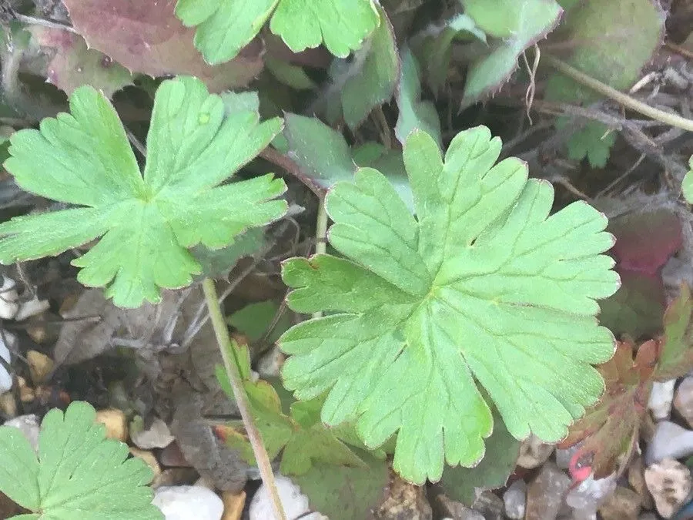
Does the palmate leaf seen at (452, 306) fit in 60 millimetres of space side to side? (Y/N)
Y.
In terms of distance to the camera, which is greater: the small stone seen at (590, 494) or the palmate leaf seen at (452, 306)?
The small stone.
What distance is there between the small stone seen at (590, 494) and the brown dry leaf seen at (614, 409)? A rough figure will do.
About 18 millimetres.
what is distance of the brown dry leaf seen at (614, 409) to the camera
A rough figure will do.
About 156 millimetres.
